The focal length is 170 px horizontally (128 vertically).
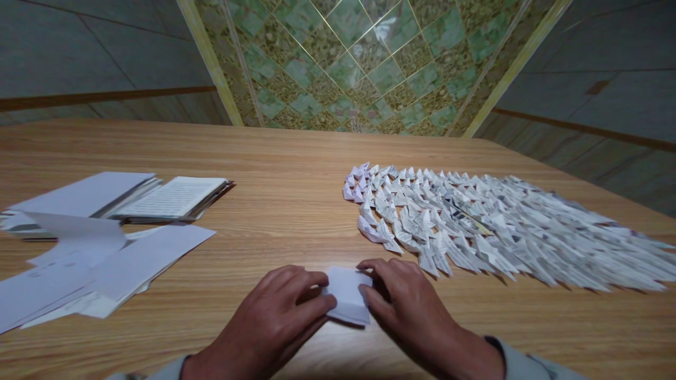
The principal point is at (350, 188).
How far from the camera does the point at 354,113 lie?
6.537 ft

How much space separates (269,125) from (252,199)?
2172 mm

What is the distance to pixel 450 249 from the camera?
0.296 meters

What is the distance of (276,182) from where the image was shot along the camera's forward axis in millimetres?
453

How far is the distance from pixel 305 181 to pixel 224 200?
193 mm

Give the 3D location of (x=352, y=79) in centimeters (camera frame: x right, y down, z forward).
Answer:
(2.0, -148.7, 171.3)

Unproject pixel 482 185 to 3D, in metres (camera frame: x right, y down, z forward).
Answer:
(0.388, -0.007, 0.490)

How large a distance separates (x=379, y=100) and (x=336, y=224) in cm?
215.0

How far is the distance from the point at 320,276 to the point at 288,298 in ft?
0.121

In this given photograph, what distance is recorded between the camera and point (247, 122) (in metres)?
2.118

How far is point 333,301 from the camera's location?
19.0cm

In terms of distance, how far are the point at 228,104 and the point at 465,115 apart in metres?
2.830

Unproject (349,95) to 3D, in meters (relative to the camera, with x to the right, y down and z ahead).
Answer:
(-0.017, -1.344, 1.821)

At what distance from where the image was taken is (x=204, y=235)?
0.981 feet

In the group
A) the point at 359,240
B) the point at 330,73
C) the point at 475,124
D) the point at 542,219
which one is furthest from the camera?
the point at 475,124

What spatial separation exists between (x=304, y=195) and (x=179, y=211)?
0.746ft

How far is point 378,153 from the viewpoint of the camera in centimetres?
70.7

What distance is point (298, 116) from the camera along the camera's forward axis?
6.657ft

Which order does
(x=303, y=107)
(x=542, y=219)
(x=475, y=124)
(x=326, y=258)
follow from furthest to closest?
(x=475, y=124)
(x=303, y=107)
(x=542, y=219)
(x=326, y=258)

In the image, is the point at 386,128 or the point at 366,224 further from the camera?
the point at 386,128

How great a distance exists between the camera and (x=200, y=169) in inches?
19.40

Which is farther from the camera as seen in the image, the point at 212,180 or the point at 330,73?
the point at 330,73

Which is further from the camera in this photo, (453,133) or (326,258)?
(453,133)
